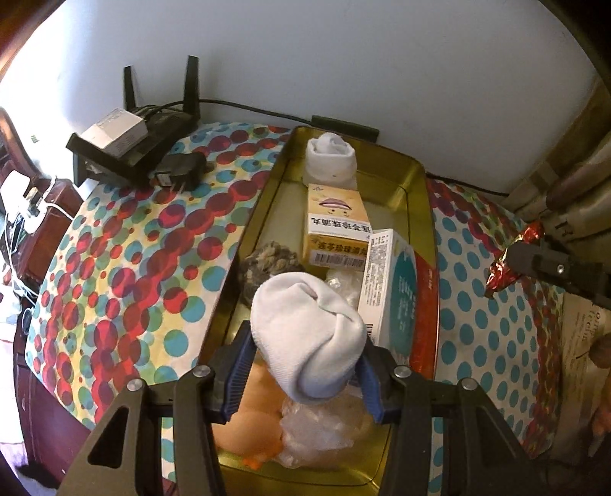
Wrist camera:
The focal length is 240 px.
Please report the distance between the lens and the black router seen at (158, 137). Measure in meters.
0.235
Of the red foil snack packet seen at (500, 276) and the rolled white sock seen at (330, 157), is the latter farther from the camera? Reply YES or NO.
YES
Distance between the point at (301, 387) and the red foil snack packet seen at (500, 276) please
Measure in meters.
0.135
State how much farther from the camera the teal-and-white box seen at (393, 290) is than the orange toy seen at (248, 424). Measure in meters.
0.027
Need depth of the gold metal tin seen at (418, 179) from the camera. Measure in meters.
0.226
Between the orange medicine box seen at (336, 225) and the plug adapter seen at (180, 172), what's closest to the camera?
orange medicine box
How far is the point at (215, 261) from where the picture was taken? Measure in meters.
0.206
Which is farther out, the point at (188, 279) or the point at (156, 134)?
point at (156, 134)
